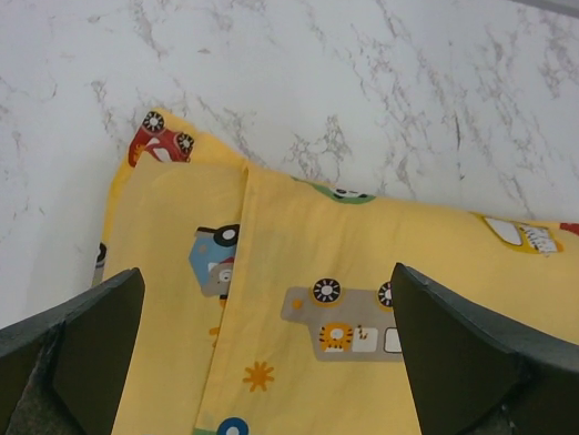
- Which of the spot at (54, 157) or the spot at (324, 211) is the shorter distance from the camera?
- the spot at (324, 211)
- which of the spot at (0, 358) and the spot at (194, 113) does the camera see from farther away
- the spot at (194, 113)
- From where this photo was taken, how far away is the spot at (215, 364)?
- 28.0 cm
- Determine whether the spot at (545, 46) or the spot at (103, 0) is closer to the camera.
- the spot at (103, 0)
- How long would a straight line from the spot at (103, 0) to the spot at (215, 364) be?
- 37.3 cm
